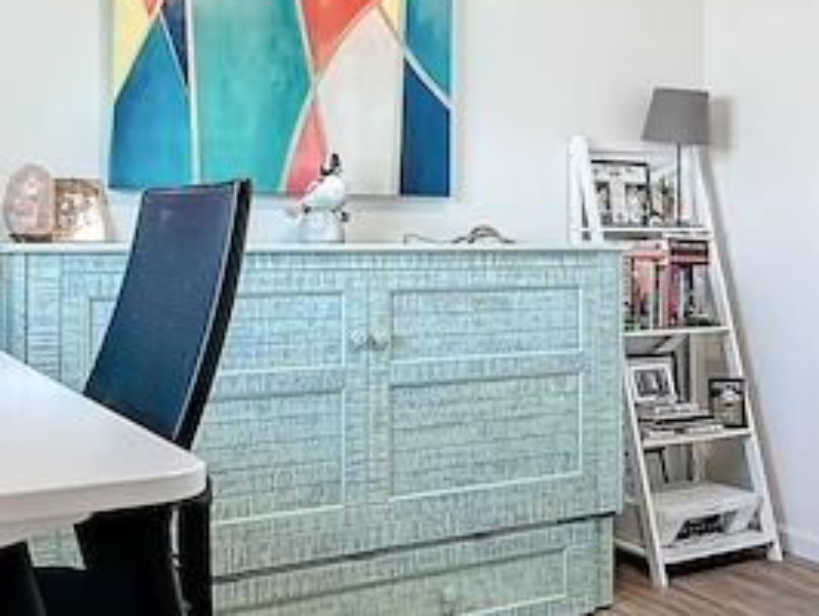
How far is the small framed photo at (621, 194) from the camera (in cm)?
383.8
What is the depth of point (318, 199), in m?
3.053
